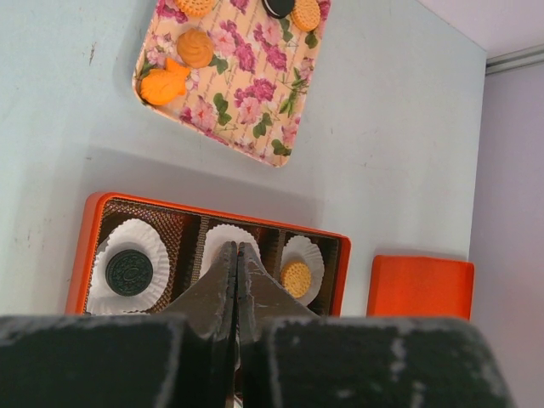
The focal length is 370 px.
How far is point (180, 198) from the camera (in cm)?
40.6
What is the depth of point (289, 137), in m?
0.473
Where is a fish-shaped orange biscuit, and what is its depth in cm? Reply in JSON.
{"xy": [163, 84], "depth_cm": 37.0}
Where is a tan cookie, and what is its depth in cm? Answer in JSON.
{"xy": [296, 276], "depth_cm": 48.3}
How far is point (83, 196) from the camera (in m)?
0.352
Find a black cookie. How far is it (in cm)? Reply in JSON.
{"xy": [127, 274], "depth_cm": 36.1}
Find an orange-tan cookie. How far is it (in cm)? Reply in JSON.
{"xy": [195, 48], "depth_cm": 39.3}
